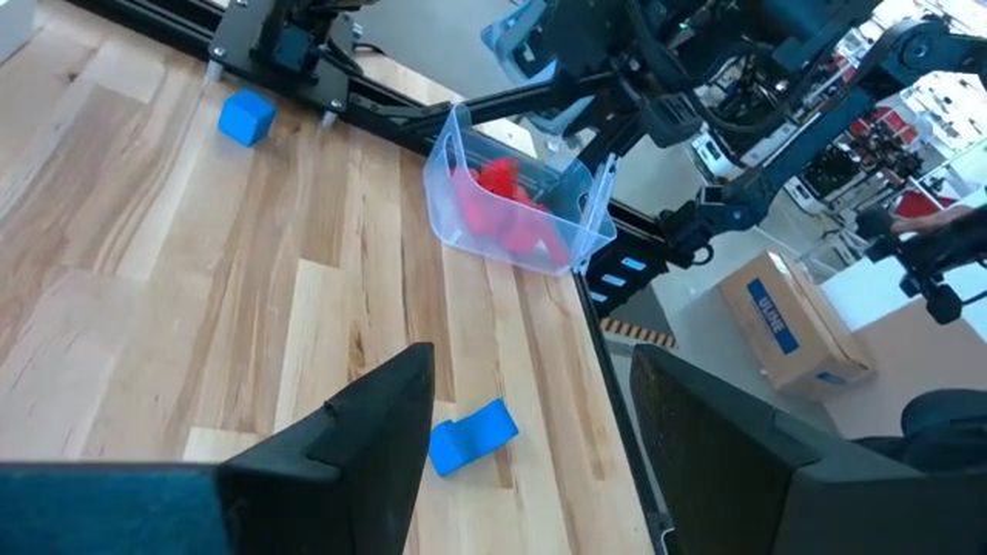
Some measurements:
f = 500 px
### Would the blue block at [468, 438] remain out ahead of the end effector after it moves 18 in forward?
no

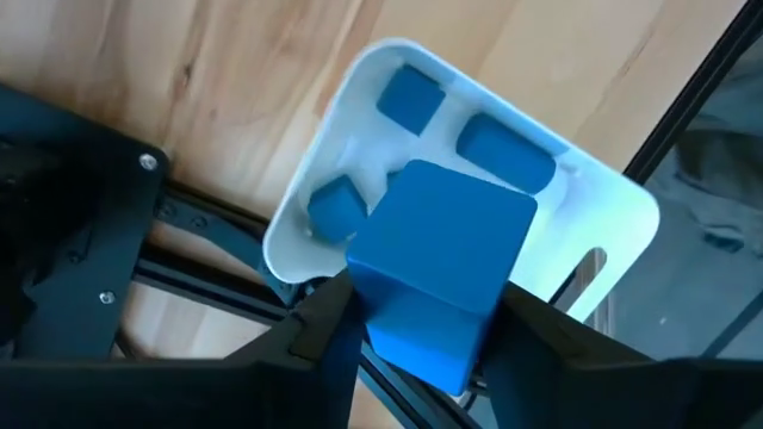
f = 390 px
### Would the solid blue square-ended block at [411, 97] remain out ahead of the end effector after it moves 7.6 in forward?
no

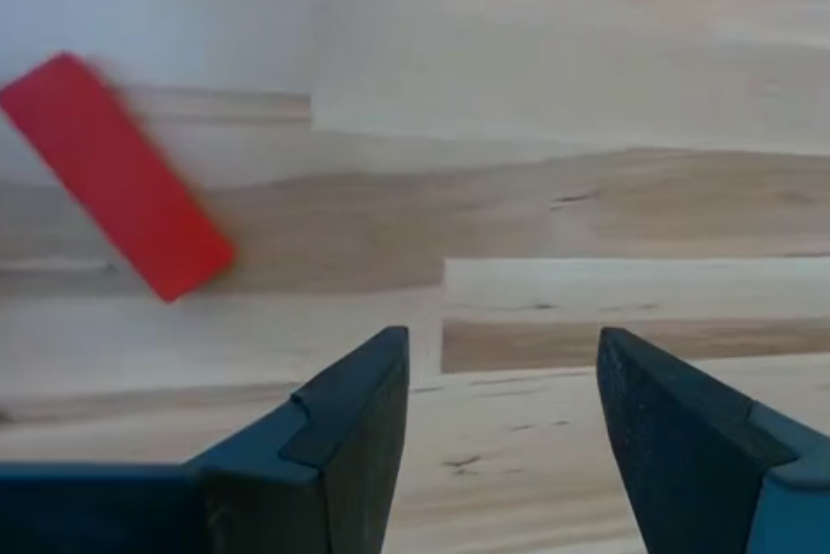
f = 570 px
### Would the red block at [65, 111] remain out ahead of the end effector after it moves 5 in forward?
no

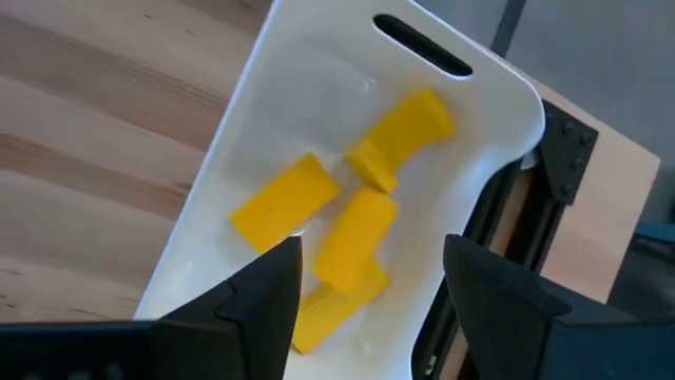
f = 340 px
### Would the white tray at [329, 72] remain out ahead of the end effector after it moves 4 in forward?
yes

